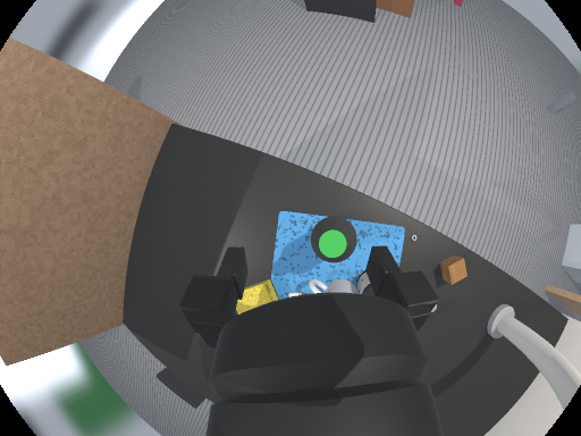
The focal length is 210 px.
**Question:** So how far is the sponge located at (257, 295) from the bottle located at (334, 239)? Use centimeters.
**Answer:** Approx. 24.6 cm

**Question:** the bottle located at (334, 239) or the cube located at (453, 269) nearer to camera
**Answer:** The bottle

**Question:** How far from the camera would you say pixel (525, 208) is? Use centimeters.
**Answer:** Approx. 82.7 cm

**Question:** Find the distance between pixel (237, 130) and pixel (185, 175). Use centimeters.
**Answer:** Approx. 98.8 cm

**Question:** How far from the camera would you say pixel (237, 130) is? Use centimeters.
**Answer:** Approx. 133.5 cm

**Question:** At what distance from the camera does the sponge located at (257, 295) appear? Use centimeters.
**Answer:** Approx. 39.1 cm

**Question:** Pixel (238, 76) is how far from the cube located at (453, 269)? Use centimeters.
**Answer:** Approx. 176.4 cm

